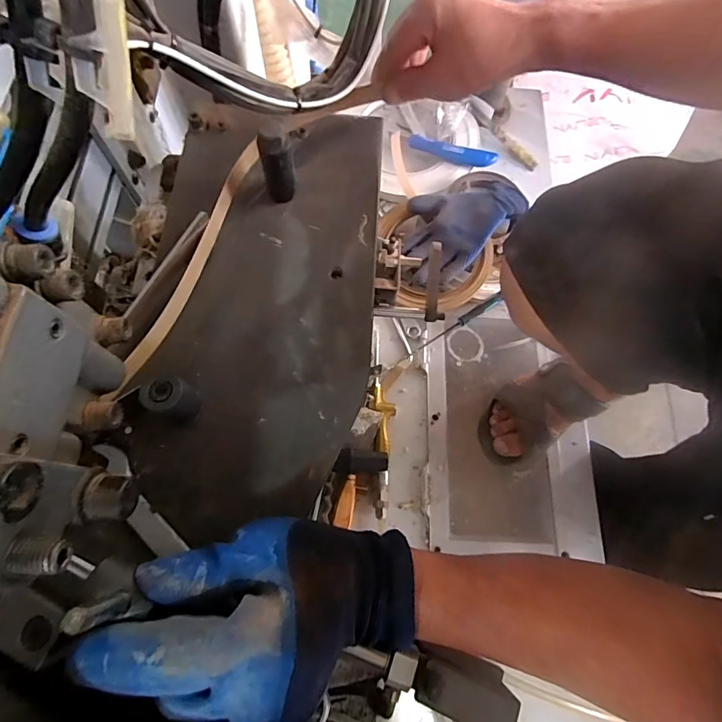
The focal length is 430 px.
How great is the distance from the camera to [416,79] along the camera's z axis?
1.163 ft

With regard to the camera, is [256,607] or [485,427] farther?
[485,427]

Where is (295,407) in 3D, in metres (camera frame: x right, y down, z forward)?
(-0.045, 0.032, 0.295)

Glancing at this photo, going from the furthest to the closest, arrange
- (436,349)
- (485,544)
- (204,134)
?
(436,349) > (485,544) > (204,134)

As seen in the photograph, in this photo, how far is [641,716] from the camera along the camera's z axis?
0.238m

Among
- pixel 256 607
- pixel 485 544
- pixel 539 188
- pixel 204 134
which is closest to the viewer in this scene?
pixel 256 607

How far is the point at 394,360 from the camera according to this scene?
2.075 ft

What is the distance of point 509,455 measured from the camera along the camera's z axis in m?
0.575

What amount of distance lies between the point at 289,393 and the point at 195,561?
0.392 feet

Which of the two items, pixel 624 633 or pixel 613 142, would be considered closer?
pixel 624 633

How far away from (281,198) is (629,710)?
0.406 m

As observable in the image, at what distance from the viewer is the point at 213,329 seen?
1.008 ft

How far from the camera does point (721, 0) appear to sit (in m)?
0.277

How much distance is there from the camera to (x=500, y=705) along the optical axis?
0.254 meters

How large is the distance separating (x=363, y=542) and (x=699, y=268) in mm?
235

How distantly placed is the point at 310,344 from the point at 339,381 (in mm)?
35

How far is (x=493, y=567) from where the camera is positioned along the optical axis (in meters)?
0.266

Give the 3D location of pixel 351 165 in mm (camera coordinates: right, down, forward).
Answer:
(-8, -165, 362)

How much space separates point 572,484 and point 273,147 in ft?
1.829

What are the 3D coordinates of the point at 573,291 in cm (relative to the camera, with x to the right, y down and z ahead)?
(11.5, -3.8, 23.2)

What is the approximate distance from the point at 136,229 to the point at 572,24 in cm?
38.4

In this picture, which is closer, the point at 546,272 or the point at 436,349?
the point at 546,272

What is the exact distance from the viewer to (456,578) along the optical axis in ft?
0.824
